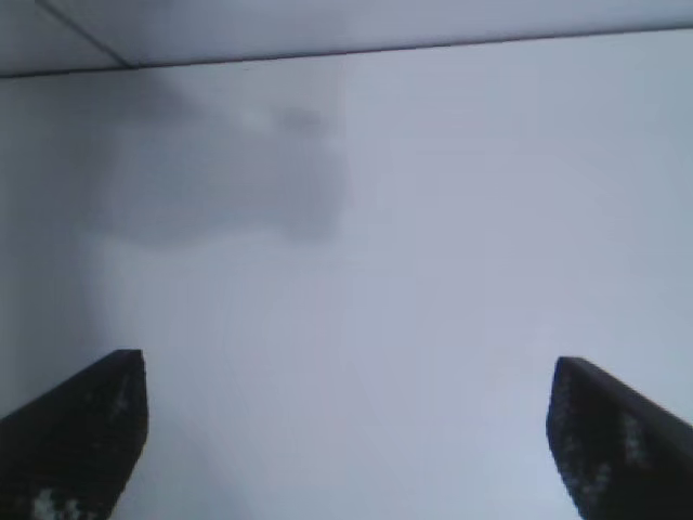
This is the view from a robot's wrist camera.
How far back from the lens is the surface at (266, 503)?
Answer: approx. 27.7 centimetres
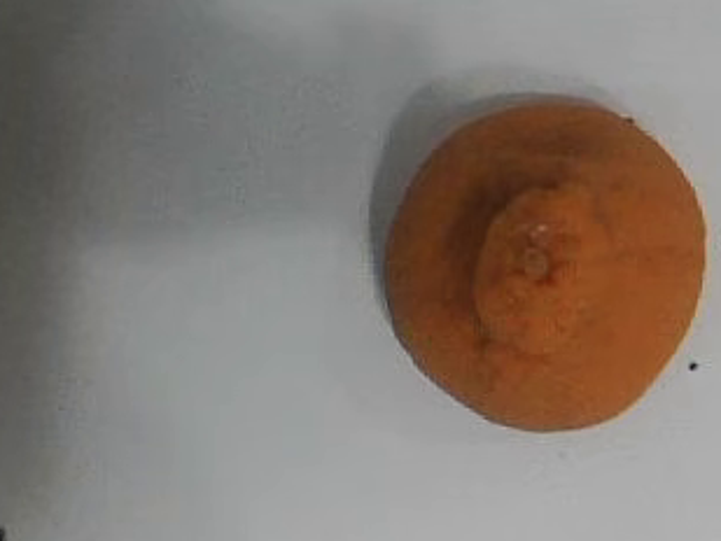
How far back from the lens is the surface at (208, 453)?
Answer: approx. 35.5 centimetres
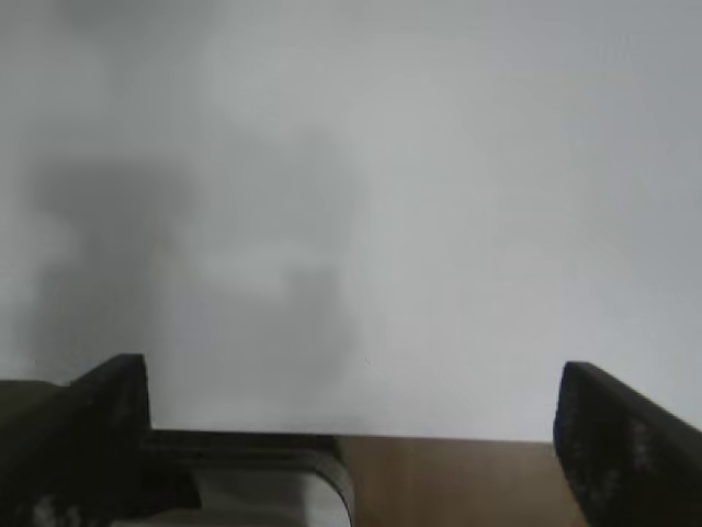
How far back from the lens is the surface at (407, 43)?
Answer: approx. 31.4 centimetres
